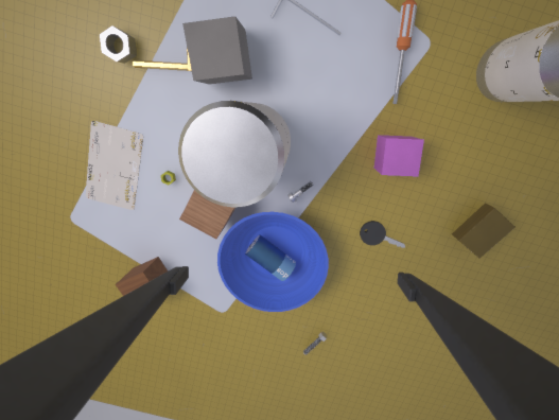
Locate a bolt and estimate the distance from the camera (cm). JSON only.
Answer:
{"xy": [299, 192], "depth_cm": 31.9}

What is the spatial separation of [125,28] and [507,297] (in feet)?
1.625

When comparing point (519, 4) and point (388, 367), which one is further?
point (388, 367)

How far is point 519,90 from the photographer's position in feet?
0.761

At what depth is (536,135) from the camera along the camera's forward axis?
290mm

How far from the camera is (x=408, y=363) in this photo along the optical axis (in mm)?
388

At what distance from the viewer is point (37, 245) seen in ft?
1.228

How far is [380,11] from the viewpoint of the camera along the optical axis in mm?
267

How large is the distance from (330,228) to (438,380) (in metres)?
0.253

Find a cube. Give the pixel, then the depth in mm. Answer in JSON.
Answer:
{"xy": [217, 50], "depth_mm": 250}

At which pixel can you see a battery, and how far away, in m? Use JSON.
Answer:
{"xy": [271, 258], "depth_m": 0.322}

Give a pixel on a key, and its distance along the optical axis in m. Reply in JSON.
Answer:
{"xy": [377, 234], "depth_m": 0.333}

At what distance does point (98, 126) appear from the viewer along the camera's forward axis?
322mm

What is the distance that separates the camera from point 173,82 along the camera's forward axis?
302 millimetres

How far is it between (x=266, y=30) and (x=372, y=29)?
0.098 meters

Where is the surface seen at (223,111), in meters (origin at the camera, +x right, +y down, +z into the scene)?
(-0.036, -0.064, 0.201)

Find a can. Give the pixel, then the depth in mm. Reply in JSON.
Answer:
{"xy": [233, 152], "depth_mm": 209}

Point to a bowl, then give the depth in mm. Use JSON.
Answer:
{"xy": [260, 281], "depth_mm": 354}

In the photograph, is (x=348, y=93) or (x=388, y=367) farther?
(x=388, y=367)

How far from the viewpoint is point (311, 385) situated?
41.1cm

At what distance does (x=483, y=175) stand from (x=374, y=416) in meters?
0.343

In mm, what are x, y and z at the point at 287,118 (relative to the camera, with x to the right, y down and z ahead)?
(9, -92, 304)
